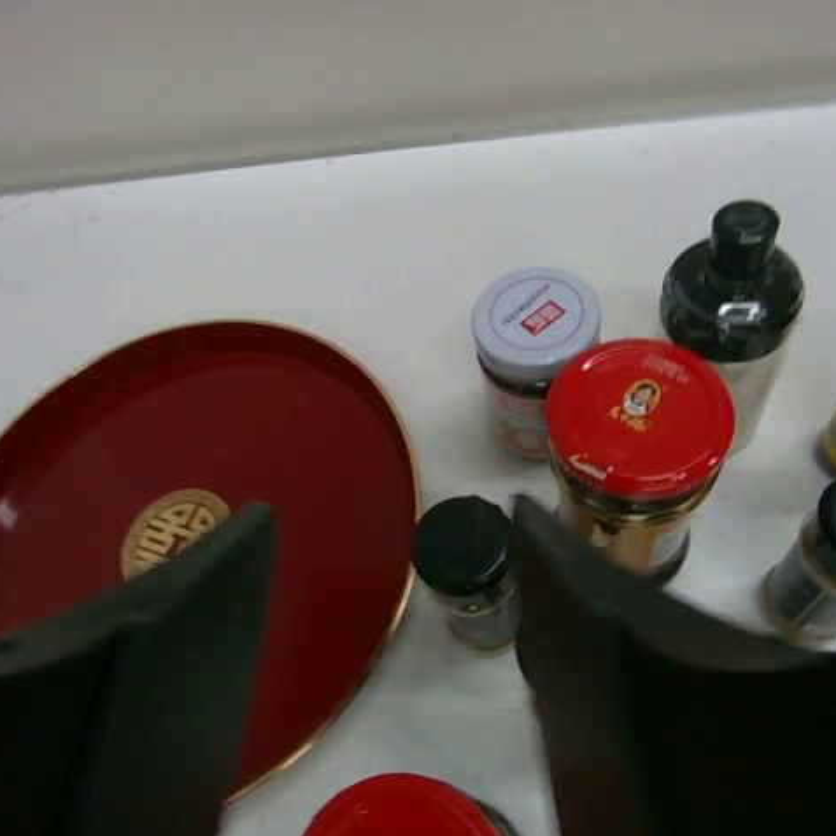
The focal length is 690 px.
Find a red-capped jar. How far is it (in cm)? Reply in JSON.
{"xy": [638, 410], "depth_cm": 24.6}
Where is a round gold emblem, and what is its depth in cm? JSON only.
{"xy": [190, 512], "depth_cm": 41.6}
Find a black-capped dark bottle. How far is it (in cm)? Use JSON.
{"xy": [731, 298], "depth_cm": 28.9}
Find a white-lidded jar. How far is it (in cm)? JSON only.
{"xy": [537, 316], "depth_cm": 32.9}
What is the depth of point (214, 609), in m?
0.106
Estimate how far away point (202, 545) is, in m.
0.115
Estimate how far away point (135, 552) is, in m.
0.408
